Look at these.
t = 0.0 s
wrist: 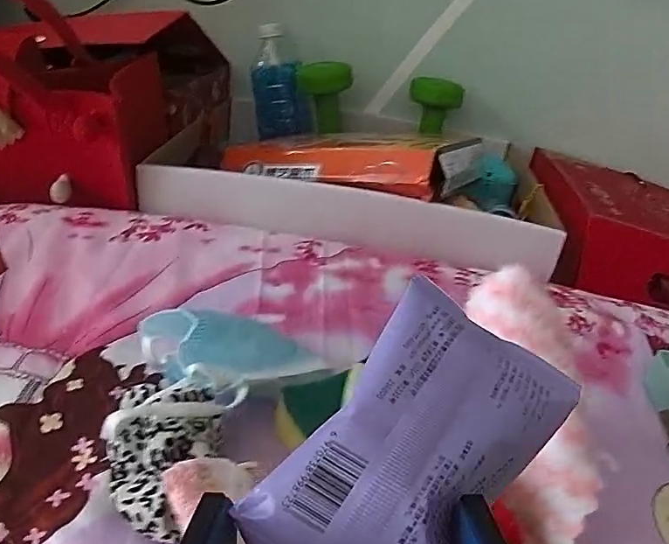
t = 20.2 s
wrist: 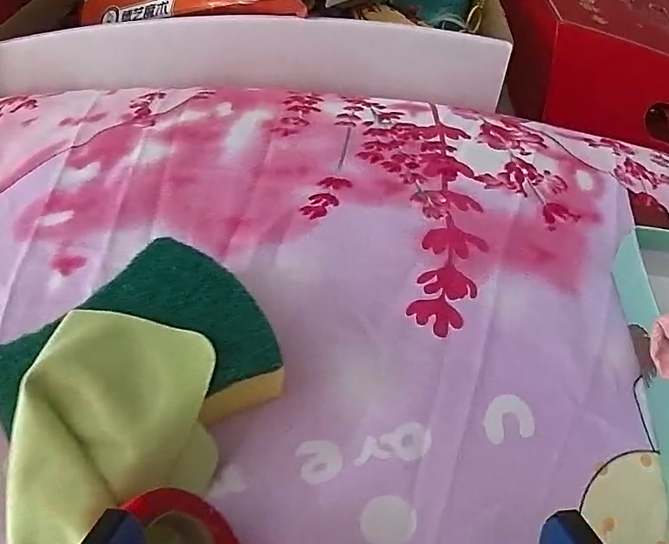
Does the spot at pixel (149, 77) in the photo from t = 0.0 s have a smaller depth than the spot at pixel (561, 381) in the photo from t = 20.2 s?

No.

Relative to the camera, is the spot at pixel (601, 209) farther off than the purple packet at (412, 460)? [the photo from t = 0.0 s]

Yes.

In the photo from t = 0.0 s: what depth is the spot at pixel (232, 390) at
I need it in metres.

0.248m.

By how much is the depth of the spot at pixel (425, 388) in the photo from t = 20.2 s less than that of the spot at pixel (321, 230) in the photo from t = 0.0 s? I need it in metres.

0.299m.

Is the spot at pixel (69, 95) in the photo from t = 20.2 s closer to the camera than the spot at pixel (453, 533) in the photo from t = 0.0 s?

No.

